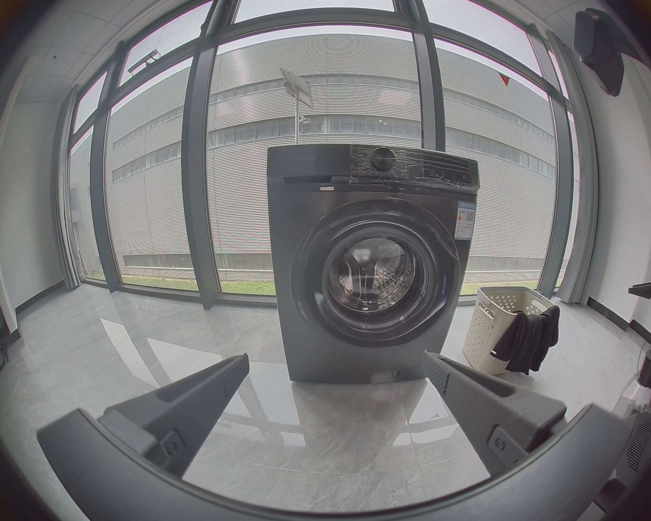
* **more distant of the dark grey front-loading washing machine at [371, 261] / the spot at pixel [216, 307]:** The spot at pixel [216, 307]
* **the spot at pixel [298, 106] depth estimate:** 90 centimeters
* **camera depth of the spot at pixel [315, 350]:** 60 centimeters
* **depth at the spot at pixel [489, 207]:** 101 centimeters
* **viewer distance to the spot at pixel [449, 354]:** 76 centimeters
